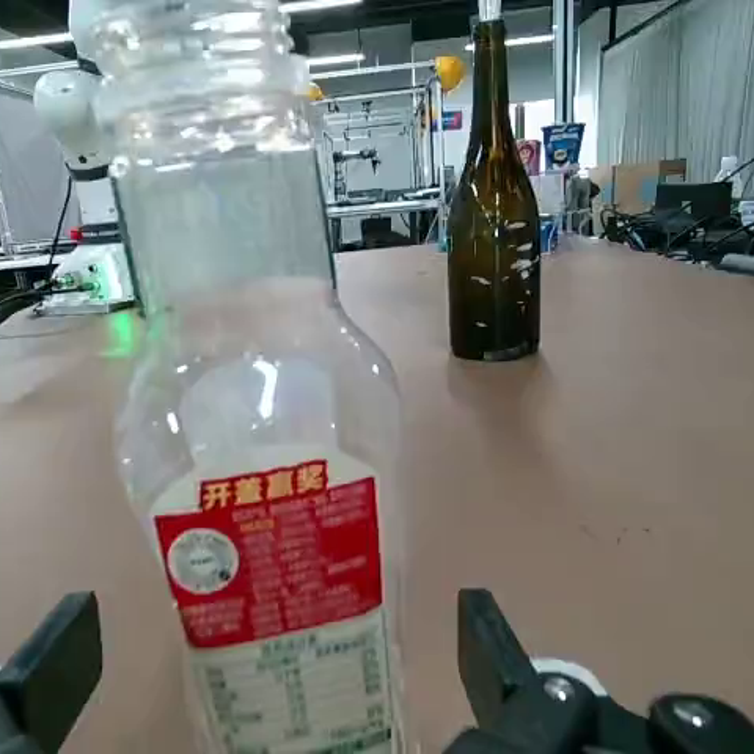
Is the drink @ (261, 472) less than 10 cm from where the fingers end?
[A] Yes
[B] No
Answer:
A
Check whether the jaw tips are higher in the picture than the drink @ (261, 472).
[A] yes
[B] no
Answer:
B
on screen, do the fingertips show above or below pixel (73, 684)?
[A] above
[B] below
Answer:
A
